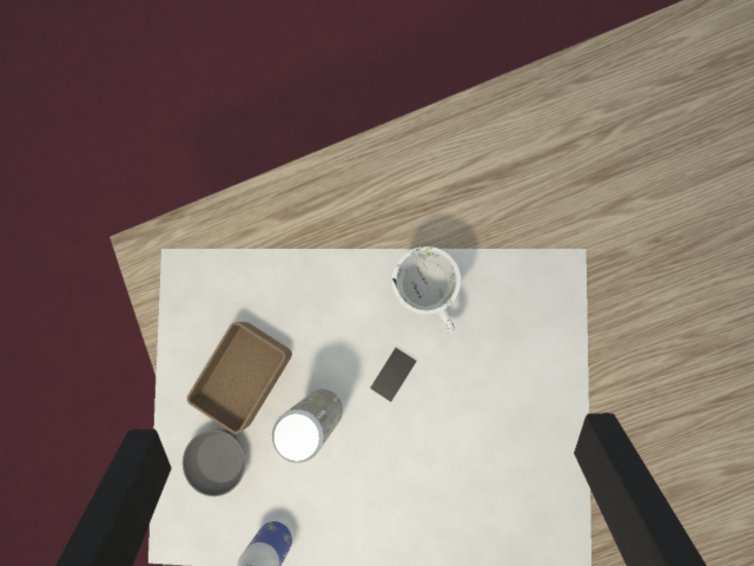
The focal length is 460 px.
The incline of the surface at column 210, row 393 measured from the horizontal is 1 degree.
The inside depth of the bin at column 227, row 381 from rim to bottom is 29 mm.
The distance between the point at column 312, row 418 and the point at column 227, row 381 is 193 mm.
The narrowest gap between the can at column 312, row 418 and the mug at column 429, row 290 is 143 mm.
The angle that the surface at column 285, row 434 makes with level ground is 0 degrees.
